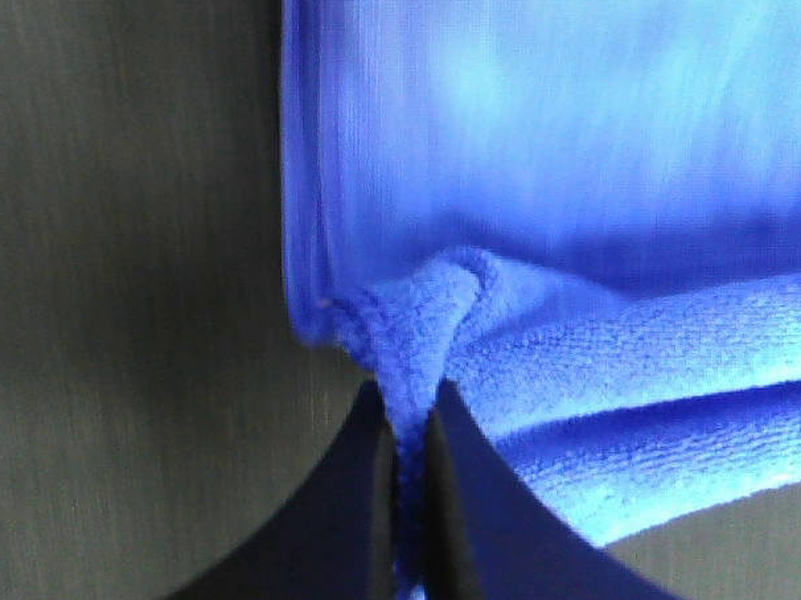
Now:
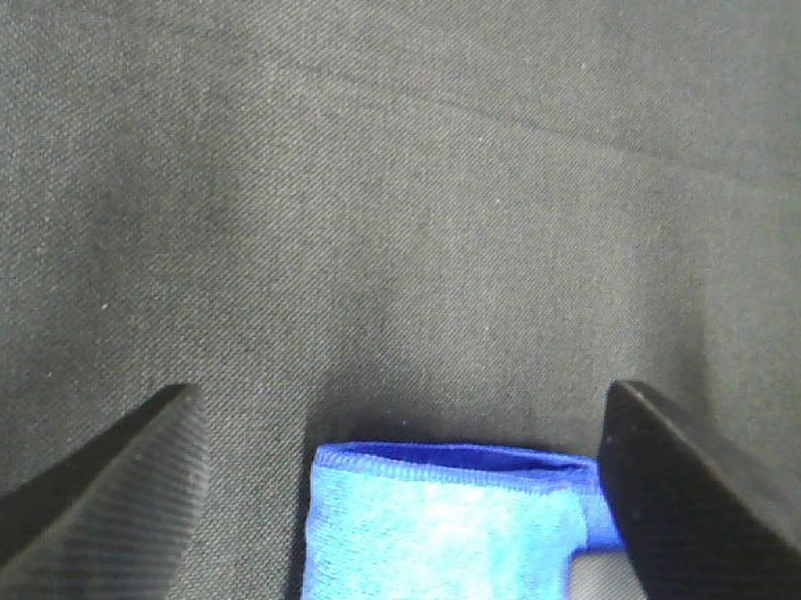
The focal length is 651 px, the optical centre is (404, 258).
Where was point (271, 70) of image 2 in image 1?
out of view
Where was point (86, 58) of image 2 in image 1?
out of view
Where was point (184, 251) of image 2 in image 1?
out of view
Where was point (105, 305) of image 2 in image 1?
out of view
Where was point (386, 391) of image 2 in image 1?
out of view
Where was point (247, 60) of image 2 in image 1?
out of view
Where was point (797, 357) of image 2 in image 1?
out of view
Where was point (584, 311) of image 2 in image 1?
out of view
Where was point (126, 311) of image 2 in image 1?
out of view
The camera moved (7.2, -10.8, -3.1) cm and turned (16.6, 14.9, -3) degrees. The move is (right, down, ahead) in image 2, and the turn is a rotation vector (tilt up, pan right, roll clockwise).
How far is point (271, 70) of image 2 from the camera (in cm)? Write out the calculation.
Match in image 1: out of view, so can't triangulate
Depth by eye ≈ 25.8 cm
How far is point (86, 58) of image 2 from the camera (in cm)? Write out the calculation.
Match in image 1: out of view, so can't triangulate
Depth by eye ≈ 22.6 cm
